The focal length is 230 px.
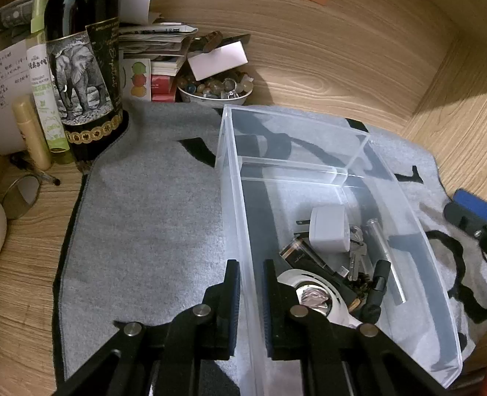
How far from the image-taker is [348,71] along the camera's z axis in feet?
1.128

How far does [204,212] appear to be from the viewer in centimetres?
20.3

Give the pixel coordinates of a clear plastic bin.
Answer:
(330,148)

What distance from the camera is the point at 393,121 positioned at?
1.417 feet

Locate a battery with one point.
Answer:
(299,256)

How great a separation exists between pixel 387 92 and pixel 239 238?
0.477 m

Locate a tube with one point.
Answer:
[32,130]

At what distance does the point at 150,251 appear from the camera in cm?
17.0

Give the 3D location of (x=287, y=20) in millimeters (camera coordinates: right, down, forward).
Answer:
(65, -281, 268)

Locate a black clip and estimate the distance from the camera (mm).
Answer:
[378,288], 158 mm

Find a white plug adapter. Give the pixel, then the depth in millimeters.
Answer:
(327, 230), 169 millimeters

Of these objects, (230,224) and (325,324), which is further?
(230,224)

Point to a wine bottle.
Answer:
[82, 63]

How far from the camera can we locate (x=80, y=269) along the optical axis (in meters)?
0.144

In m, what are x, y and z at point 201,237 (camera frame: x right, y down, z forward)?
(-0.035, 0.033, 0.188)

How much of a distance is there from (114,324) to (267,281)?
12.3cm

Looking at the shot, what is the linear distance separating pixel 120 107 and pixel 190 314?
0.207 metres

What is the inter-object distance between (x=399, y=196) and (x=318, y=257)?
98 mm

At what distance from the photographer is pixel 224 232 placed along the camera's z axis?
192mm

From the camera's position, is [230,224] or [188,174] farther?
[188,174]

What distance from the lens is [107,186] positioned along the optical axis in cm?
19.3

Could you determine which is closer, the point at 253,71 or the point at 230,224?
the point at 230,224

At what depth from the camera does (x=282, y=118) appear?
19.7 cm
